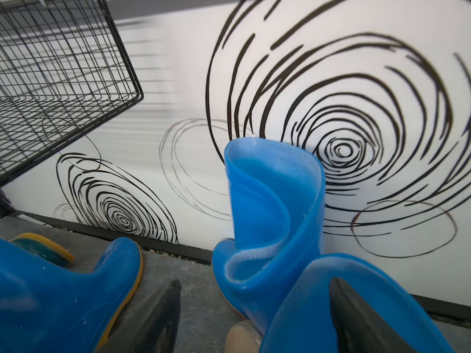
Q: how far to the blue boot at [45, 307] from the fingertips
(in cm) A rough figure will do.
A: 33
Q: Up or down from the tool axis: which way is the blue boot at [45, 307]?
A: down
